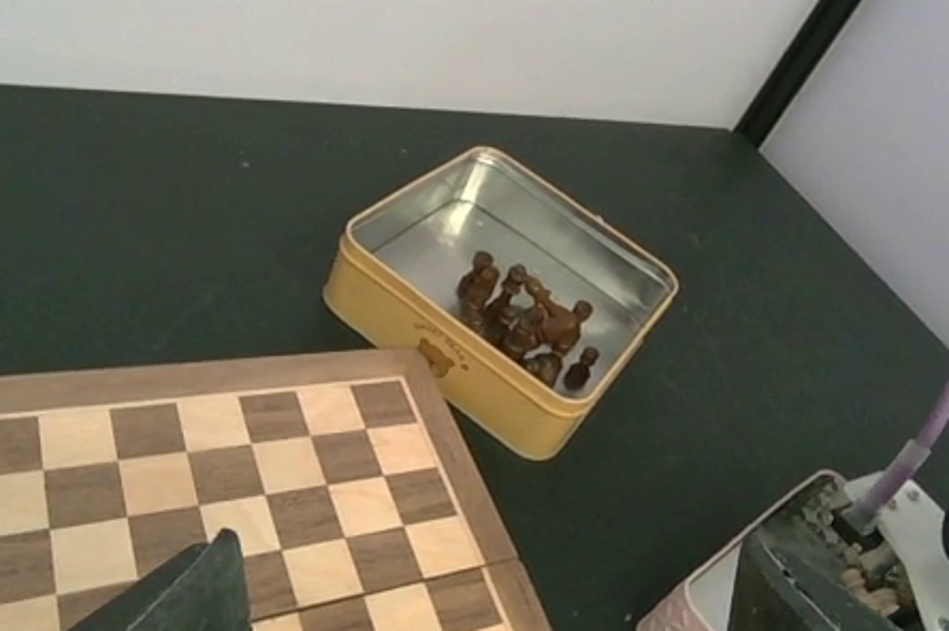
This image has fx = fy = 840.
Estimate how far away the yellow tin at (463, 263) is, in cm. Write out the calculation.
Real size ≈ 19.8 cm
Opposite edges: (380, 201), (614, 376)
Apparent size = √((614 − 380)² + (376 − 201)²) = 292 px
Depth = focal length × real size ÷ apparent size = 840 × 19.8 ÷ 292 = 57.0 cm
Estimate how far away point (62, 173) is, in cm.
53.2
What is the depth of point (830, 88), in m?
0.93
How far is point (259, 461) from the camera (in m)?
0.41
